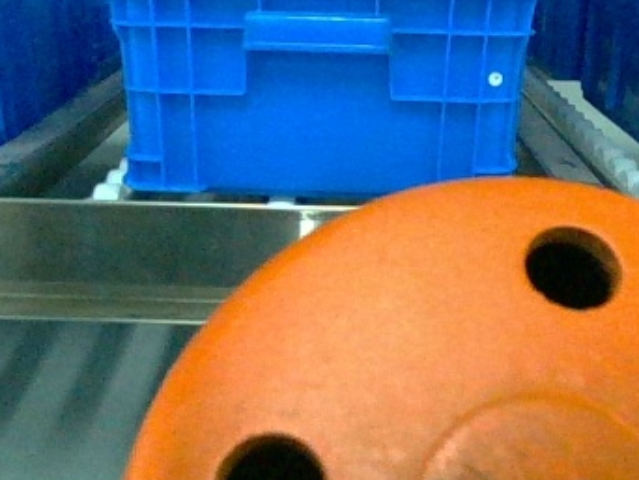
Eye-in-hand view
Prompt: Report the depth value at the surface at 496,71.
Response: 550 millimetres

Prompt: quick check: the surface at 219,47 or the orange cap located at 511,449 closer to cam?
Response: The orange cap located at 511,449

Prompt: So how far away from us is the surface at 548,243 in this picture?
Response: 81 millimetres

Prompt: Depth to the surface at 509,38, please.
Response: 536 millimetres

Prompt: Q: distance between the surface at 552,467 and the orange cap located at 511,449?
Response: 4 millimetres

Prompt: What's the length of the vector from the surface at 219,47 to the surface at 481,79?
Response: 193 millimetres

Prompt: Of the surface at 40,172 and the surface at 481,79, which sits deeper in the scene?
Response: The surface at 40,172

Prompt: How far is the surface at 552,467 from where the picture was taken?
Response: 66 millimetres

